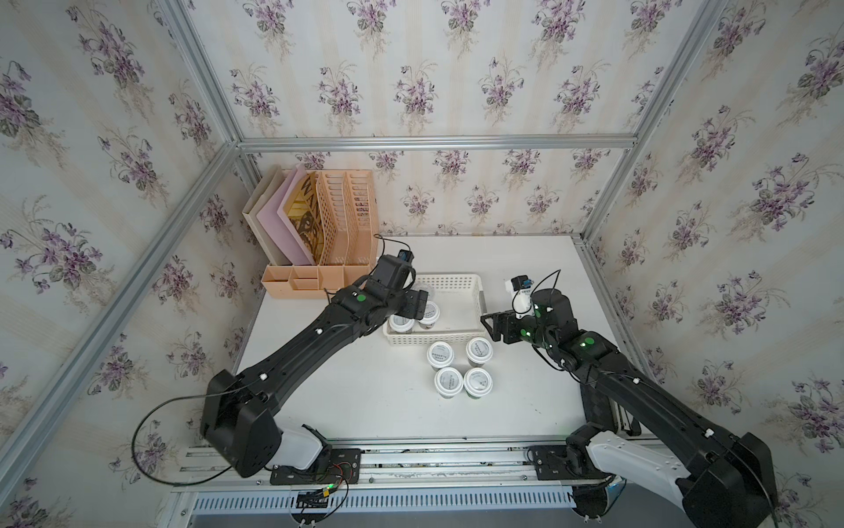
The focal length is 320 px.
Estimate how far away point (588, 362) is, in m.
0.54
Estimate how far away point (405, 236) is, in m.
1.27
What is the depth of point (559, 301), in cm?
59.3
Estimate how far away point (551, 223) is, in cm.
125.1
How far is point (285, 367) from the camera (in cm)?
44.9
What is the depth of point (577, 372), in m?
0.56
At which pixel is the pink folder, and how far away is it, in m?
(285, 236), 0.935 m
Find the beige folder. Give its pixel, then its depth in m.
(272, 250), 0.963 m
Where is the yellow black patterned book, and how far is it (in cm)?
(311, 233), 103.3 cm
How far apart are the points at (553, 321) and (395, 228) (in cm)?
77.6
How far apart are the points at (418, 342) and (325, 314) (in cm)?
44.1
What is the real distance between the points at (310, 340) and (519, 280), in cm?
44.8
